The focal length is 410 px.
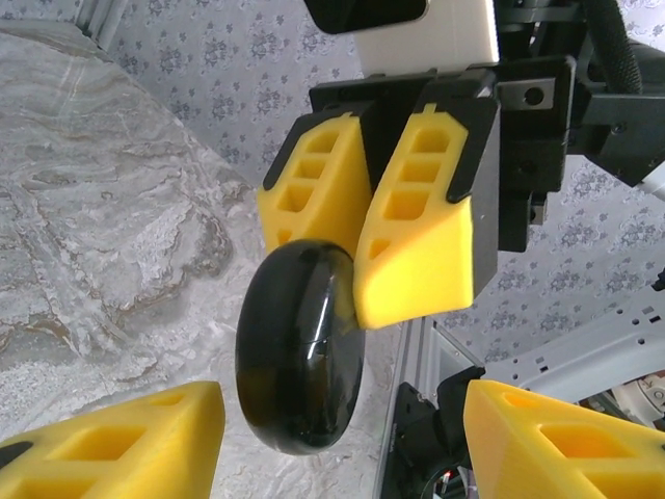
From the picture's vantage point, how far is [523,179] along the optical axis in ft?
0.480

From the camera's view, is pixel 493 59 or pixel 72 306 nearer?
pixel 493 59

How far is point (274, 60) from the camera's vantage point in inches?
25.80

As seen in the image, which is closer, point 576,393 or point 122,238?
point 576,393

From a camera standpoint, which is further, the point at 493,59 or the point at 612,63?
the point at 612,63

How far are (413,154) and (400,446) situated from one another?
478 millimetres

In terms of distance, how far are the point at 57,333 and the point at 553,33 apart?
408 mm

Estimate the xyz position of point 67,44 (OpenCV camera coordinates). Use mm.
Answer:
(-393, -299, 586)

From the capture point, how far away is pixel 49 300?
347 mm

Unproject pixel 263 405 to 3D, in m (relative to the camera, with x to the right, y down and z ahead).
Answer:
(-0.015, 0.031, 0.082)

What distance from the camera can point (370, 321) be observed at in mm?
104

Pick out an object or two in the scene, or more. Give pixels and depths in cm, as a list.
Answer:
- charging case (299, 348): 8.1 cm

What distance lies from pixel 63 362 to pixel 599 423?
37.3cm

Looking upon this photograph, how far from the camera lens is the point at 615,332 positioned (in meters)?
0.377

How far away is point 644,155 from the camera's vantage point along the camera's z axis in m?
0.205

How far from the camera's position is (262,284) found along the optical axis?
0.087 m

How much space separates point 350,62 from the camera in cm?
63.0

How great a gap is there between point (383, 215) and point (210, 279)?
415 millimetres
